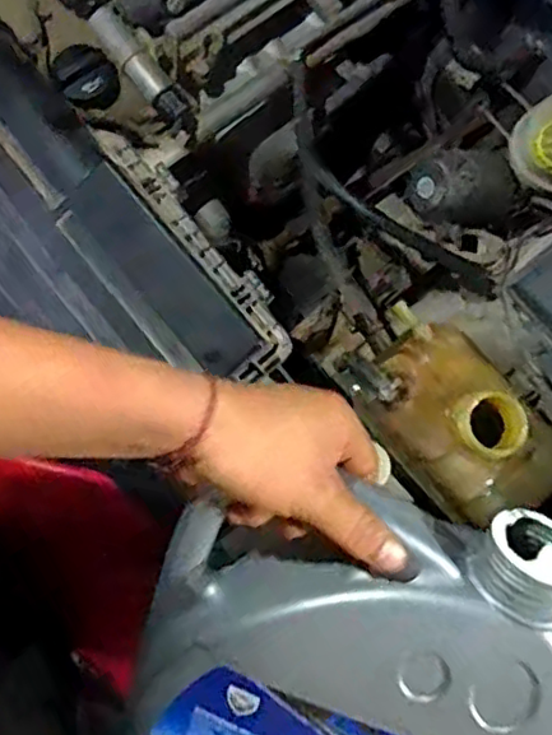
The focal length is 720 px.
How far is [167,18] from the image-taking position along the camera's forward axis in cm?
66.4

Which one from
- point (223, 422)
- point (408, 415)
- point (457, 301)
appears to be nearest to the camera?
point (223, 422)

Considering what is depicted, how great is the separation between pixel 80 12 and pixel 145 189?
0.672 feet

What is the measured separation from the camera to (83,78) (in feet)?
2.040

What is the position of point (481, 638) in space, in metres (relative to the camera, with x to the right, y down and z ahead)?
(0.100, 0.133, 0.404)

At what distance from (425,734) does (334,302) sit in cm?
60.7

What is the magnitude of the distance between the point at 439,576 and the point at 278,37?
650 millimetres

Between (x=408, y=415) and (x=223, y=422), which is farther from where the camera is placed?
(x=408, y=415)

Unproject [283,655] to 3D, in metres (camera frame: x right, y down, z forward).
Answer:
(0.000, 0.155, 0.430)

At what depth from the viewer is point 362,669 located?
42.1 centimetres

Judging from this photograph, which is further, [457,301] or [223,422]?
[457,301]

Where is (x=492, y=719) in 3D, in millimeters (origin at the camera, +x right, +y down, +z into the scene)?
(106, 174, 412)

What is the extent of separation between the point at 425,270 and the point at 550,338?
275 mm

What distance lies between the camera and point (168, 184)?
60.8 centimetres

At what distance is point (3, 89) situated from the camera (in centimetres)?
60.9

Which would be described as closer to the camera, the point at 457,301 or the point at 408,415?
the point at 408,415

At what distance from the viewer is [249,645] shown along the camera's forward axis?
431 millimetres

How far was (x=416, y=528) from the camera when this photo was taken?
413 mm

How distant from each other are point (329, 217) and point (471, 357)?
510mm

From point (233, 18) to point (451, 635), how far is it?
23.75 inches

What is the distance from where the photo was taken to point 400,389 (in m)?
0.619

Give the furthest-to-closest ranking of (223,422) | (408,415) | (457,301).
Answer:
(457,301) > (408,415) > (223,422)

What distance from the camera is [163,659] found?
18.31 inches
